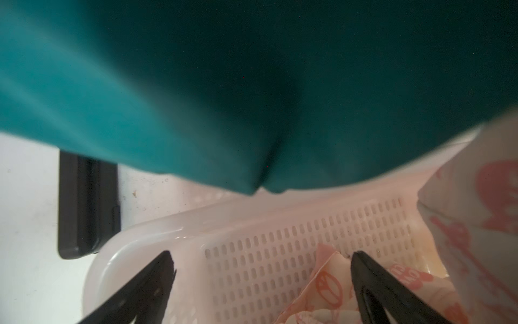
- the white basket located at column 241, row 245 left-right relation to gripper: left
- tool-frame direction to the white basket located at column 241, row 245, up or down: down
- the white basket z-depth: 8 inches
